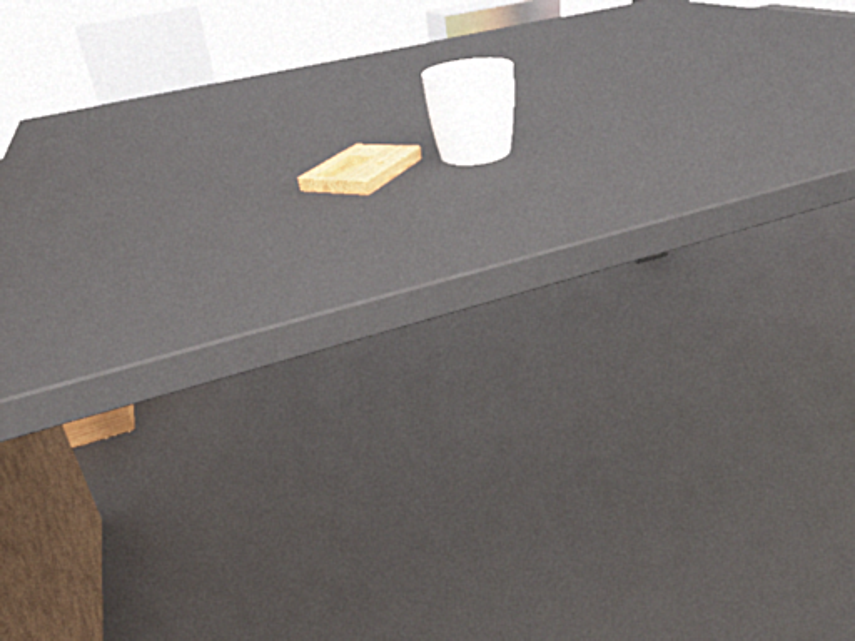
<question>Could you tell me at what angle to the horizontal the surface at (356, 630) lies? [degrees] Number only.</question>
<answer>0</answer>
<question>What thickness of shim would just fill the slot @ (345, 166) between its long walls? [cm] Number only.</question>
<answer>3.0</answer>
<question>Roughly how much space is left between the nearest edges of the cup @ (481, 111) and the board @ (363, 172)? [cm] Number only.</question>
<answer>1.9</answer>
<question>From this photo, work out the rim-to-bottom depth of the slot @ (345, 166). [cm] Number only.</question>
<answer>0.9</answer>
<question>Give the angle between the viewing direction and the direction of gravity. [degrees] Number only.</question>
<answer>62</answer>
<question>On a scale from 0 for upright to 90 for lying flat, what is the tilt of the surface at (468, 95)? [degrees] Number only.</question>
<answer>3</answer>
